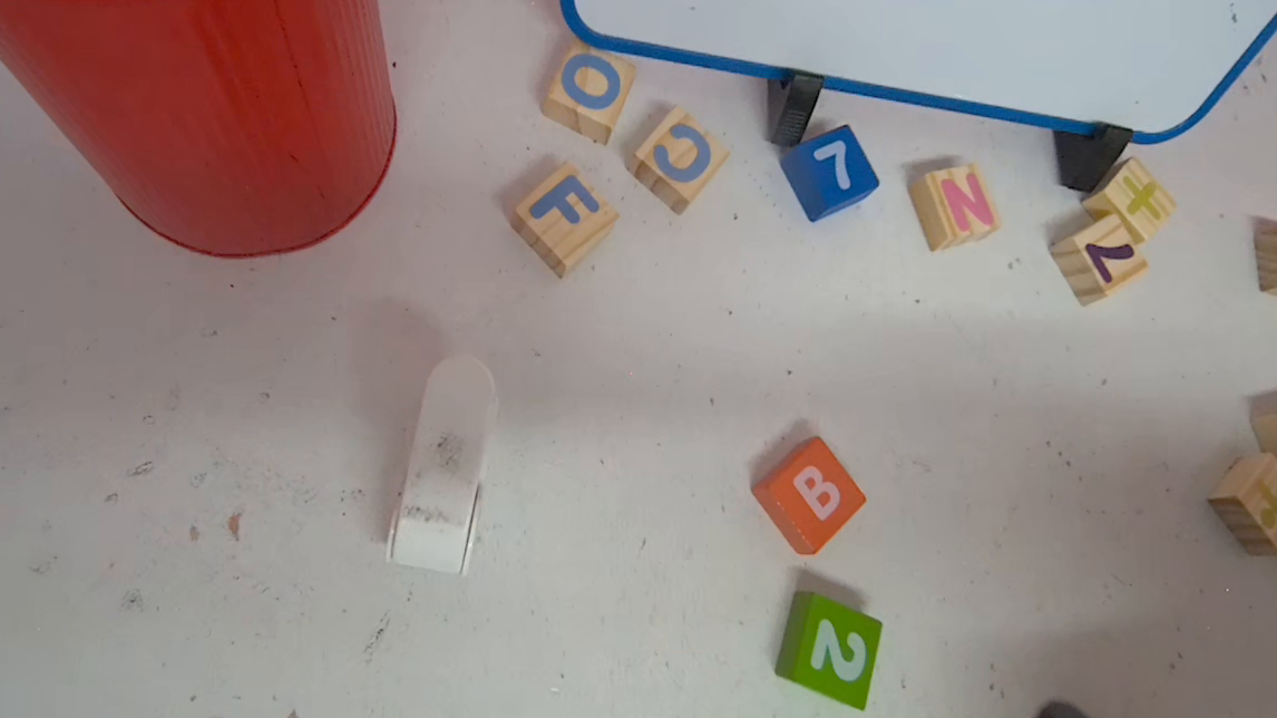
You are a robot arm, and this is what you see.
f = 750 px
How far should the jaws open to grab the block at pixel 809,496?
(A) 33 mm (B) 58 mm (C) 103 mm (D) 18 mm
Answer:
A
